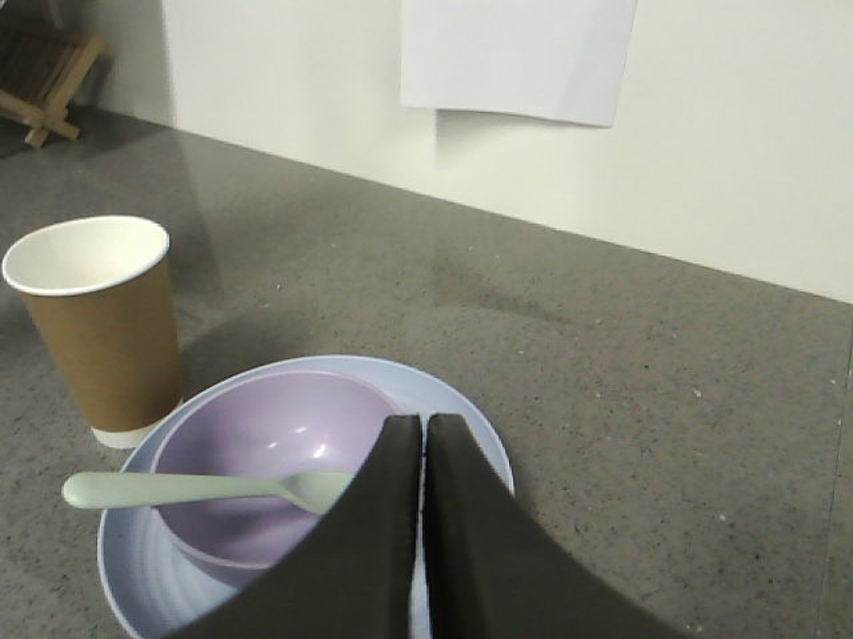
Input: Checking: how far is the plate from my camera right now?
[a] 95 mm
[b] 340 mm
[c] 180 mm
[d] 643 mm
Output: b
Input: How much does the cup measure along its longest side?
[a] 136 mm
[b] 73 mm
[c] 21 mm
[d] 39 mm
Output: a
Input: Depth to the cup, please.
[a] 361 mm
[b] 193 mm
[c] 1258 mm
[d] 674 mm
Output: a
Input: I'd like the distance from the camera to the lavender bowl.
[a] 280 mm
[b] 621 mm
[c] 188 mm
[d] 417 mm
Output: d
Input: Please tell me the depth of the wooden stand as seen from the camera.
[a] 923 mm
[b] 633 mm
[c] 297 mm
[d] 433 mm
Output: a
